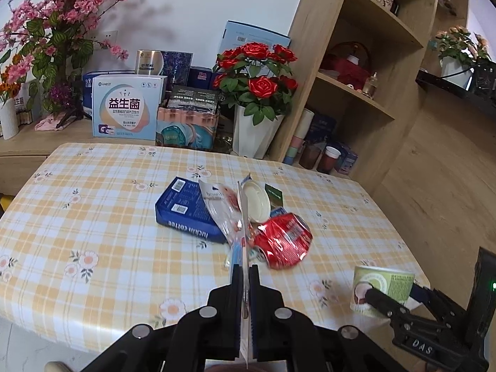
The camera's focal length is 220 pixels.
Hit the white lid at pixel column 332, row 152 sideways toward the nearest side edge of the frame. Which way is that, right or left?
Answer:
right
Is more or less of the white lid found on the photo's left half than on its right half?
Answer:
less
